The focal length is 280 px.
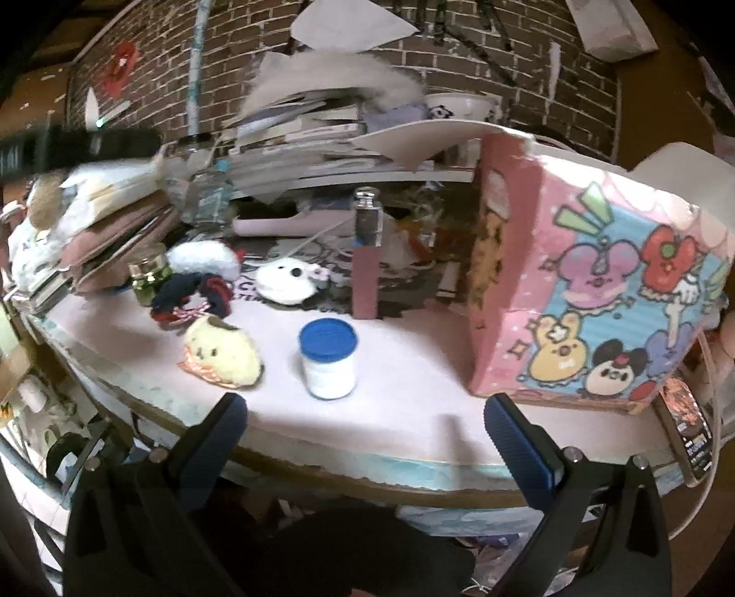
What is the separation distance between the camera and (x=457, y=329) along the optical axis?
204mm

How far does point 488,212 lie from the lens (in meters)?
0.153

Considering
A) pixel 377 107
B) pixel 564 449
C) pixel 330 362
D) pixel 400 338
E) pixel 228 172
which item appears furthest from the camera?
pixel 377 107

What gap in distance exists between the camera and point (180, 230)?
0.347 metres

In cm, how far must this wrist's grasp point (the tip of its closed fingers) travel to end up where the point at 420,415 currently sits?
3.7

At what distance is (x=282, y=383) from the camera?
15.8cm

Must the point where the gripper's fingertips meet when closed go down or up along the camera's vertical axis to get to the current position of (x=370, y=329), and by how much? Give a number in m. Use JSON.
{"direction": "up", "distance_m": 0.023}

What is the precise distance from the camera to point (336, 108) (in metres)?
0.371

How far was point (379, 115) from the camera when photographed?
1.161 ft

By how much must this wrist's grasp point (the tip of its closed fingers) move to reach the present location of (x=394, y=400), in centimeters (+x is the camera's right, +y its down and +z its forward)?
(1.4, 1.3, 2.3)

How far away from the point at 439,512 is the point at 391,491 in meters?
0.074

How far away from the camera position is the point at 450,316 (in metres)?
0.218

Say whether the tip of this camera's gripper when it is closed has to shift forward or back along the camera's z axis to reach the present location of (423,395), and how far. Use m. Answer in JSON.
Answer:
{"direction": "forward", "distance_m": 0.026}

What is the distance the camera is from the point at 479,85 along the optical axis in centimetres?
46.5

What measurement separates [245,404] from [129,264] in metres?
0.206

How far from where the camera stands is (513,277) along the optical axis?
111 mm

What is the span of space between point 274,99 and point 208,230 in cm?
28.6

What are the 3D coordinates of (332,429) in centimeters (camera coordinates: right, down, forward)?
(-1.8, 6.1, 13.5)

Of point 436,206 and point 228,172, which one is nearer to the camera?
point 436,206

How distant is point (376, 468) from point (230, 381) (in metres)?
0.091

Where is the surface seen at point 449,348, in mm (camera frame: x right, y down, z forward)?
(57, 26, 188)

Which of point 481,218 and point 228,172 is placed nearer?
point 481,218

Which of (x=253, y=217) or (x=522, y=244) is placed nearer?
(x=522, y=244)

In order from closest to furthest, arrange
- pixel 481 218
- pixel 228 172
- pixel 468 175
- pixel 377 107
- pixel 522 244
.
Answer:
pixel 522 244, pixel 481 218, pixel 468 175, pixel 228 172, pixel 377 107

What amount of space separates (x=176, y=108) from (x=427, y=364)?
1.051m

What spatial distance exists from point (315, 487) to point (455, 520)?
119 millimetres

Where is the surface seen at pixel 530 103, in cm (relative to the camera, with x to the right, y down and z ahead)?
(39.4, -50.3, 45.4)
